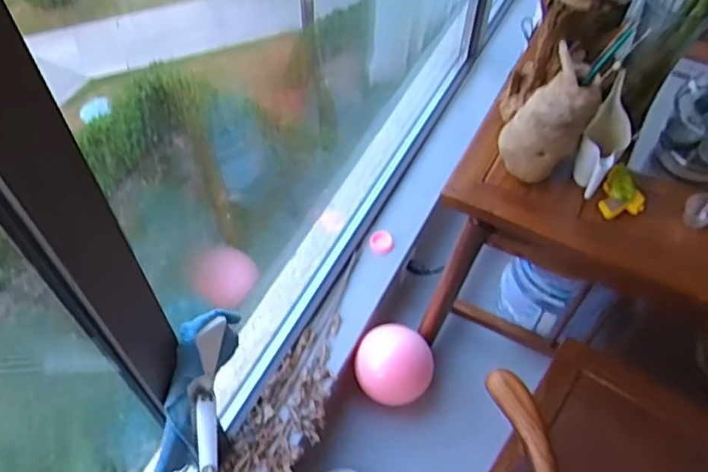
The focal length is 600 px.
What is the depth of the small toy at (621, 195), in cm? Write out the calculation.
Edges: (617, 163), (617, 218)
True span ≈ 9.5 cm
Apparent span = 218 − 163 = 55 px
Depth = focal length × true span / apparent span = 600 × 9.5 / 55 = 103.6 cm
